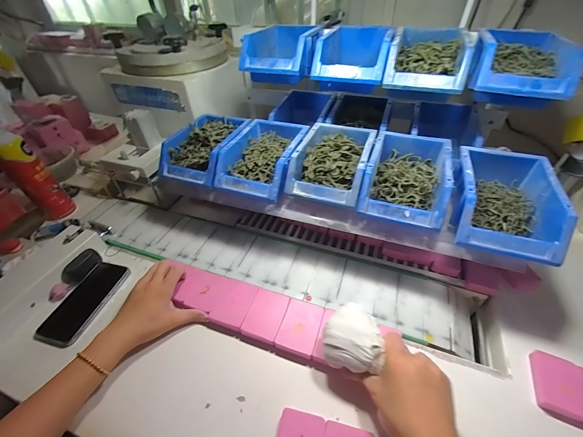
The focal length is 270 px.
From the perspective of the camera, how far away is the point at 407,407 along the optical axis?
27.3 centimetres

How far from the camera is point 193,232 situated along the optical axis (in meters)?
0.58

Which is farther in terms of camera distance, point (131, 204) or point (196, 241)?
point (131, 204)

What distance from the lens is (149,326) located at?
39.5cm

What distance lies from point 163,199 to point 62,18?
3.608 feet

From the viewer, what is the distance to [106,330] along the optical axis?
0.38 meters

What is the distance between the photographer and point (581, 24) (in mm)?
673

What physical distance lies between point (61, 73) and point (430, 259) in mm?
1472

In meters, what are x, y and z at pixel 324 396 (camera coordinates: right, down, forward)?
(0.045, 0.240, 0.360)

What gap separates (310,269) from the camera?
49.4 centimetres

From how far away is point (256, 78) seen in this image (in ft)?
1.71

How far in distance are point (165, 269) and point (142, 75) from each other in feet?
1.46

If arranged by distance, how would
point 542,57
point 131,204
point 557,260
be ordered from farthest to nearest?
point 131,204
point 542,57
point 557,260

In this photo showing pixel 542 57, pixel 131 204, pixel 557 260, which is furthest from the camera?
pixel 131 204

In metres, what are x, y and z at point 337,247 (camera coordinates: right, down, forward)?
(0.093, 0.059, 0.543)

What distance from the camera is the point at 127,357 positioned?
39.0cm

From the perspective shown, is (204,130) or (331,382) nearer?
(331,382)

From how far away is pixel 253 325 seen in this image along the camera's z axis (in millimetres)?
413

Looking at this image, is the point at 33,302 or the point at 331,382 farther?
the point at 33,302

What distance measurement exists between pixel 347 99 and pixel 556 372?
0.60m

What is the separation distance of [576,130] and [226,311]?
0.68 m

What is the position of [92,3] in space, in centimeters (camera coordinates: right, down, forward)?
(-79.3, -86.0, 106.4)

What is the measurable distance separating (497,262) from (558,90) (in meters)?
0.26
